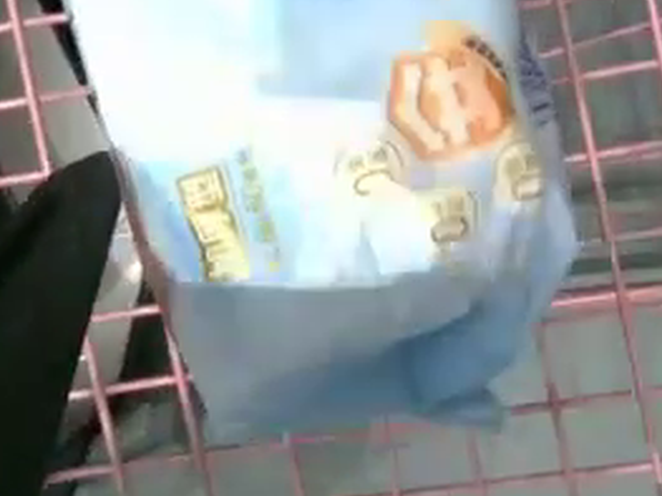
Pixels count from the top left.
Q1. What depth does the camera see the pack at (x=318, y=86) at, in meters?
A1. 0.13

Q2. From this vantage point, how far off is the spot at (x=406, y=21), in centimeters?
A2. 13

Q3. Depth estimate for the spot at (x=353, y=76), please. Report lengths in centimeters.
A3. 13

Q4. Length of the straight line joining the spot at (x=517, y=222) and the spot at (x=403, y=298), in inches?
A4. 1

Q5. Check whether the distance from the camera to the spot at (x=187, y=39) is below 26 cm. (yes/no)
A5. yes

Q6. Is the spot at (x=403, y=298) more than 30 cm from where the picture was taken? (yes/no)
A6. no

